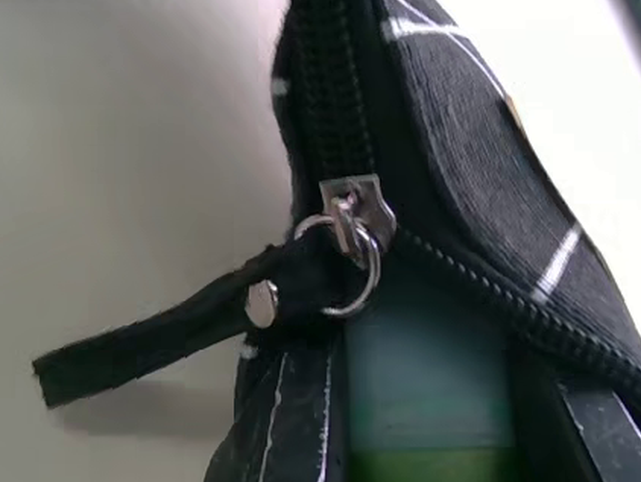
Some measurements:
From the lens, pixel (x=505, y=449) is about 76 mm away.
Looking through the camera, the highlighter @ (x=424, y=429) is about 77 mm away.
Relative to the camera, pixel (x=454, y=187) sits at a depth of 78 mm.
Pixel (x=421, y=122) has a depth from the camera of 79 mm.
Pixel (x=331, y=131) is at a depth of 79 mm.
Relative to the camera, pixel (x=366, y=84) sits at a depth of 79 mm.
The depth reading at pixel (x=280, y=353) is 77 mm.
